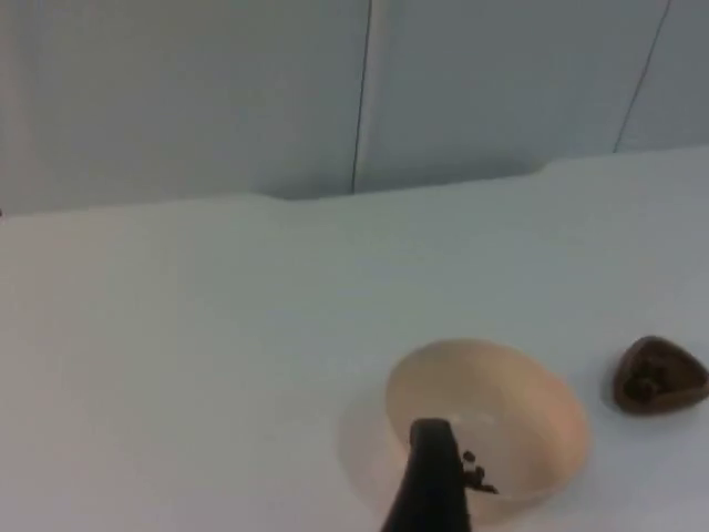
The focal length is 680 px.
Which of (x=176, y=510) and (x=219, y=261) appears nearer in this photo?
(x=176, y=510)

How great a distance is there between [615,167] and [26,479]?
818 millimetres

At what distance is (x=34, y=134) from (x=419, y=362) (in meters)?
0.444

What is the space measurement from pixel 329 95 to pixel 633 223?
404 millimetres

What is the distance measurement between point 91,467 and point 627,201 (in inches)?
27.94

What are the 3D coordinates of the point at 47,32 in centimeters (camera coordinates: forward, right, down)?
(61.5, -28.0, -22.0)

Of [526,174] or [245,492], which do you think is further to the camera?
[526,174]

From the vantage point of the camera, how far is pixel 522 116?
0.878 meters

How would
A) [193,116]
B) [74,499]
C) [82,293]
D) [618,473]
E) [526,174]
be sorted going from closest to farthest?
[74,499] < [618,473] < [82,293] < [193,116] < [526,174]

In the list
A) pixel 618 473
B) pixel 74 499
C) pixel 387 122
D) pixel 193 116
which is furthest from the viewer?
pixel 387 122

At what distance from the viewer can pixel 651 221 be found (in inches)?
33.53

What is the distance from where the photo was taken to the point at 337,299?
0.667 m

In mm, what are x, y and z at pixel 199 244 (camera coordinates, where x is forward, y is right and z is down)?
(716, -167, -36)

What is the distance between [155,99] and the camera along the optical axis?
690mm

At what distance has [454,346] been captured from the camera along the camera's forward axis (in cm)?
53.3

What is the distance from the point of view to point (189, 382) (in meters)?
0.563

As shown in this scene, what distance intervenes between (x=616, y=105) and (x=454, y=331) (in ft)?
1.552

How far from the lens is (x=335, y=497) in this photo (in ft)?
1.612

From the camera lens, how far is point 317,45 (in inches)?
28.02

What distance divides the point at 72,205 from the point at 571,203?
1.943ft

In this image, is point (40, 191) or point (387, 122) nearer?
point (40, 191)

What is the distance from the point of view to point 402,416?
0.520 meters

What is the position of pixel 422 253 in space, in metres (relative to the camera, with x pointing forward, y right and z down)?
(0.746, 0.070, -0.028)
